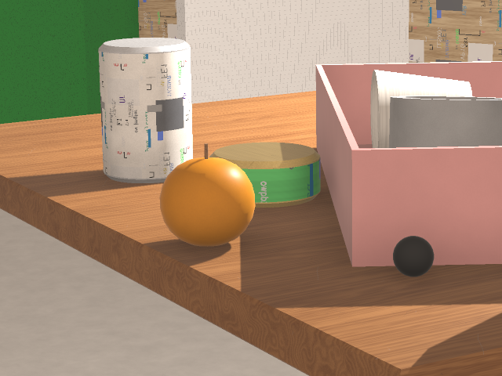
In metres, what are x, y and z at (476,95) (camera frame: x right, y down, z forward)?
(0.200, -0.083, 1.299)

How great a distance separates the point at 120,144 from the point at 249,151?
0.382ft

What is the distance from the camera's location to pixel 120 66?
1154mm

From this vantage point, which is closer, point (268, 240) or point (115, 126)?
point (268, 240)

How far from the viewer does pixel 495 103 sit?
1067 millimetres

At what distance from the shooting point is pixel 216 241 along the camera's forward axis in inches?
37.81

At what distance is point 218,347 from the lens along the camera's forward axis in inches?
144.24

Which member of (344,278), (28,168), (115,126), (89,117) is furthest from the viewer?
(89,117)

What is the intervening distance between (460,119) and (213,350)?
8.635ft

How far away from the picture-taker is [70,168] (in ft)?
4.071

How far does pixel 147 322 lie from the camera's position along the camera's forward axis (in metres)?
3.876

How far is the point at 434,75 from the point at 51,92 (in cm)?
435.1

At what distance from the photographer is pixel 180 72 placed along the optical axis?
3.825 ft

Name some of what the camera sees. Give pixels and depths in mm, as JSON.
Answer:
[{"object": "can", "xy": [145, 108], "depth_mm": 1158}]

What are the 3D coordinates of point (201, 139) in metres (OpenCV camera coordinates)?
(-0.046, -0.046, 1.362)

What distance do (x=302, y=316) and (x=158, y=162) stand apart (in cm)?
37.4

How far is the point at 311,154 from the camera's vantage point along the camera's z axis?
1.100 m

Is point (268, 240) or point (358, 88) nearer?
point (268, 240)
